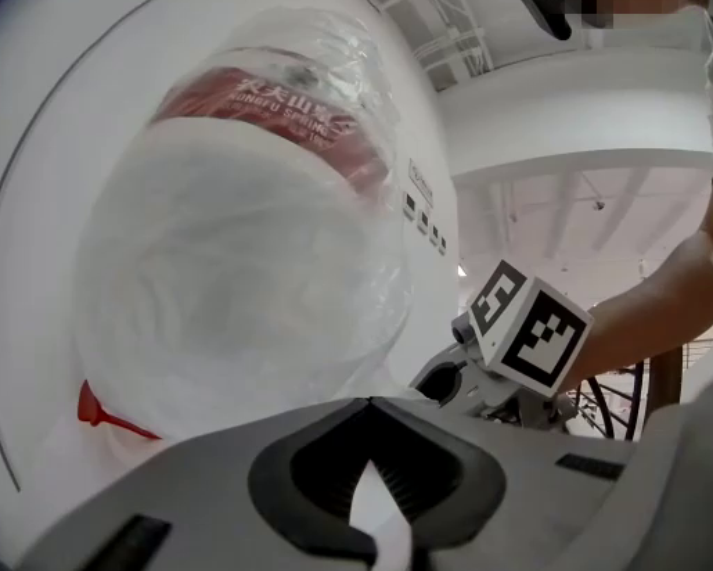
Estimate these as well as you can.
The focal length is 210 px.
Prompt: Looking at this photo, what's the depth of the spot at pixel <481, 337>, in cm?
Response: Approx. 13.6 cm.

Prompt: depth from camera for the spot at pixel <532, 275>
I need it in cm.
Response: Approx. 10.3 cm.

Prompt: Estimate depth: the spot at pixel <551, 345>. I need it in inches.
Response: Approx. 3.8 in.

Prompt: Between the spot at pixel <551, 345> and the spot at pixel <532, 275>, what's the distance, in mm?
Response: Approx. 47 mm.

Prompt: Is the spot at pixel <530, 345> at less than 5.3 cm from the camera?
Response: No.

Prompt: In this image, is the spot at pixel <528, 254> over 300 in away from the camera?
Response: No.

